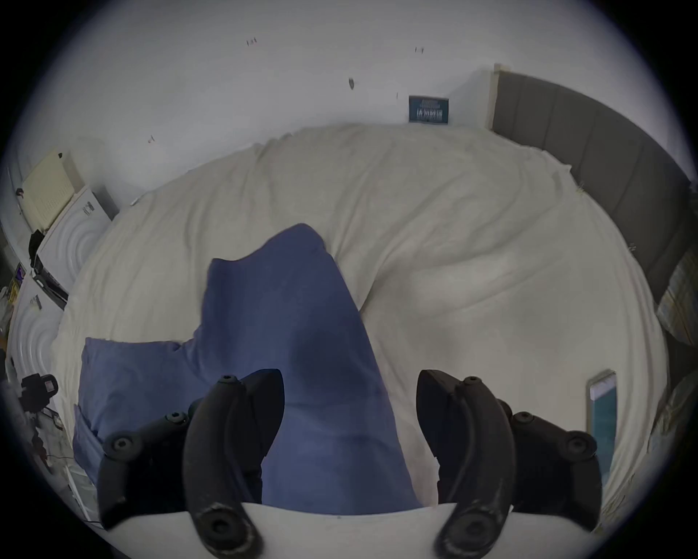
depth of the surface at (516, 365) Answer: 136 mm
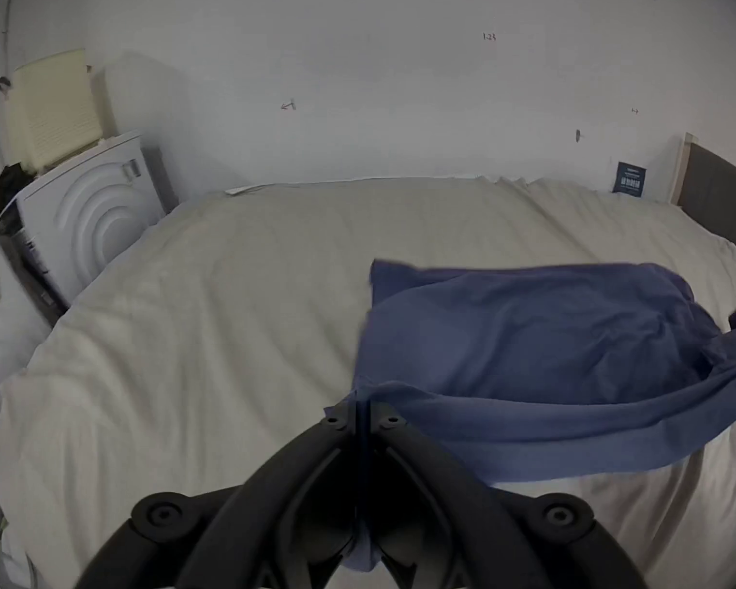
depth of the surface at (162, 101) Answer: 698 mm
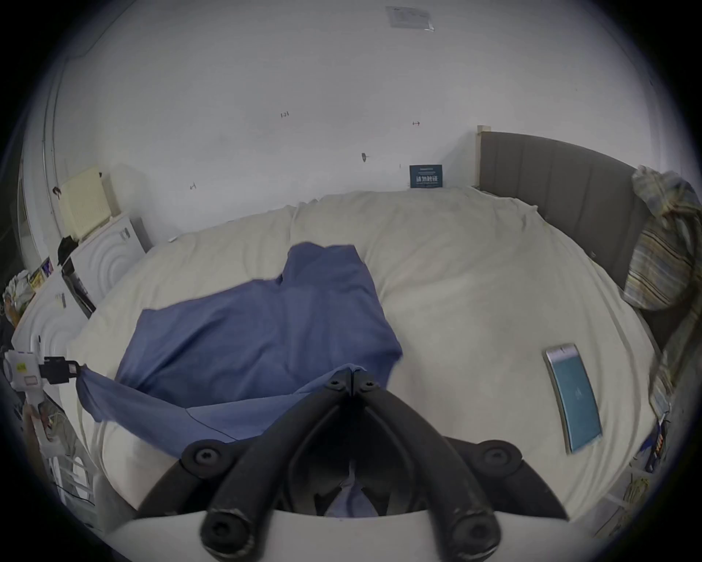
depth of the surface at (449, 283) Answer: 346 mm
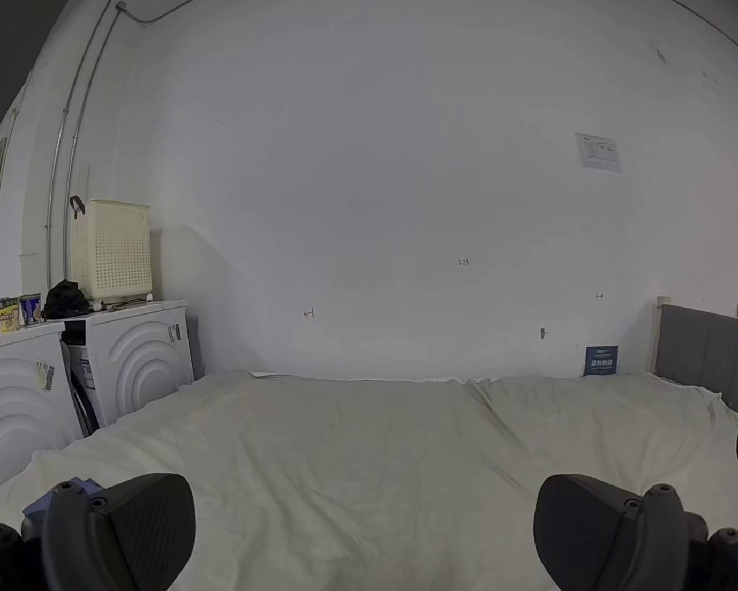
depth of the surface at (557, 345) Answer: 1107 mm
